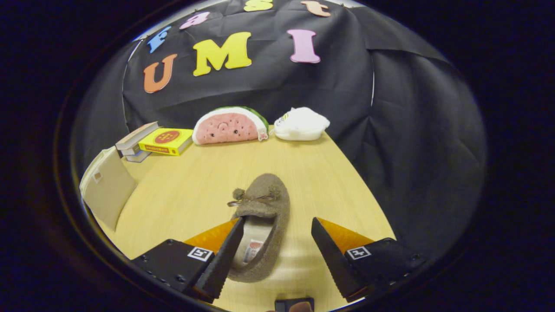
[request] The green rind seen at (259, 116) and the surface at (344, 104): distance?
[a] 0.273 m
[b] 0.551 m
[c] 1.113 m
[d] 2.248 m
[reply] b
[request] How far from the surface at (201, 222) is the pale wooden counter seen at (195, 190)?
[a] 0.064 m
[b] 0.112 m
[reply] b
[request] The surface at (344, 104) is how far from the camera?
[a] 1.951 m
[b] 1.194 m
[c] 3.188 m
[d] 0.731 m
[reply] d
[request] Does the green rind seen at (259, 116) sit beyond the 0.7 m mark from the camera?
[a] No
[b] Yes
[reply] a
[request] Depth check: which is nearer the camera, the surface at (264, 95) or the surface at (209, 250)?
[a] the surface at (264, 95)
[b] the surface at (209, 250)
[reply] b
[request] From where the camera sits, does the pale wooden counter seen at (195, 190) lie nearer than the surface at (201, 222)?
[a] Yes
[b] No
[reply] b
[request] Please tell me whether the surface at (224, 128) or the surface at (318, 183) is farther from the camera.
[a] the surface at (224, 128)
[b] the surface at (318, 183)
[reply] a
